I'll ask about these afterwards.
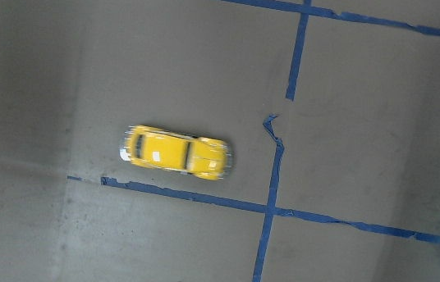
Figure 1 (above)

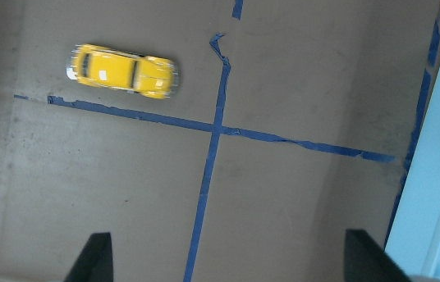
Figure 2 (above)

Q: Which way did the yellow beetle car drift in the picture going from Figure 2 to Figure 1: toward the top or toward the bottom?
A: Toward the bottom
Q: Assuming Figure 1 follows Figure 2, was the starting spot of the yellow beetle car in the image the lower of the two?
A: No
